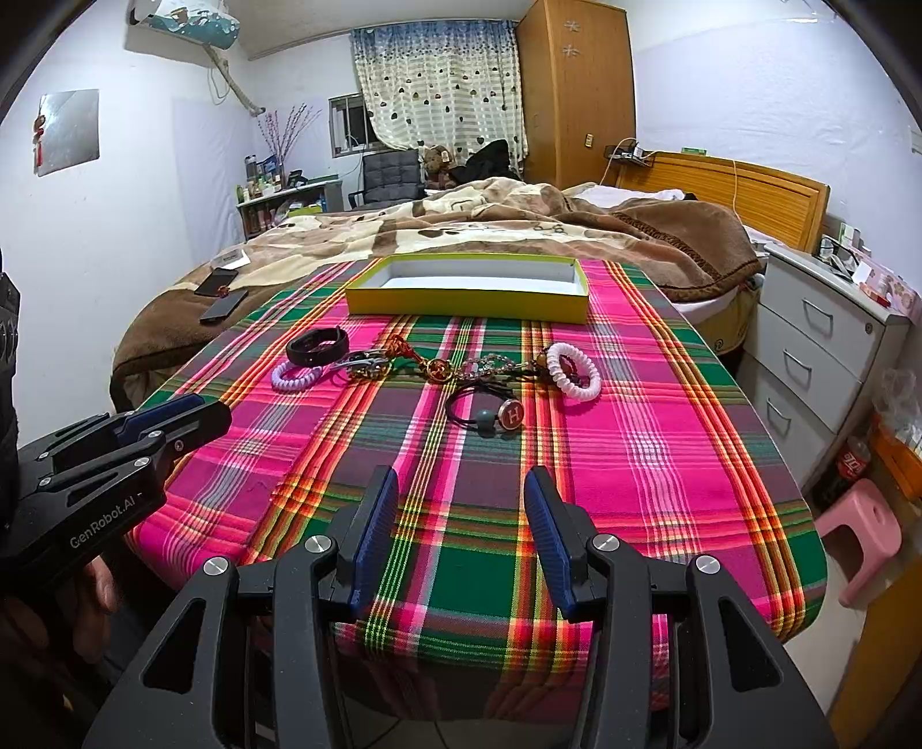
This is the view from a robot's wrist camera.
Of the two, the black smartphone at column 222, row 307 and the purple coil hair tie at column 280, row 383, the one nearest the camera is the purple coil hair tie.
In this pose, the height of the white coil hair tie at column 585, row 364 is 2.9 cm.
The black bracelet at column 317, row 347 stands 2.1 cm high.
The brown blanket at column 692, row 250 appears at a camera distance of 76.4 cm.
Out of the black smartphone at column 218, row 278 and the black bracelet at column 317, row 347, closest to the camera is the black bracelet.
